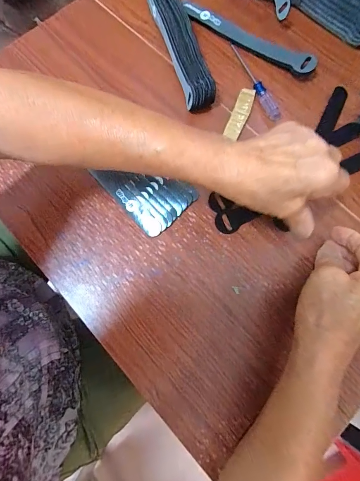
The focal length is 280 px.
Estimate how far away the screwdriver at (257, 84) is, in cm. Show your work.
Edge pixels: (230, 44), (279, 119)
Physical span across the view ≈ 11.2 cm
Span in the image = √((279 − 230)² + (119 − 44)²) = 90 px
Distance from the camera = focal length × physical span ÷ span in the image = 280 × 11.2 ÷ 90 = 34.8 cm
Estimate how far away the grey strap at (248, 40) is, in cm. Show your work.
Edge pixels: (186, 12), (315, 69)
Physical span across the view ≈ 18.1 cm
Span in the image = √((315 − 186)² + (69 − 12)²) = 141 px
Distance from the camera = focal length × physical span ÷ span in the image = 280 × 18.1 ÷ 141 = 35.9 cm
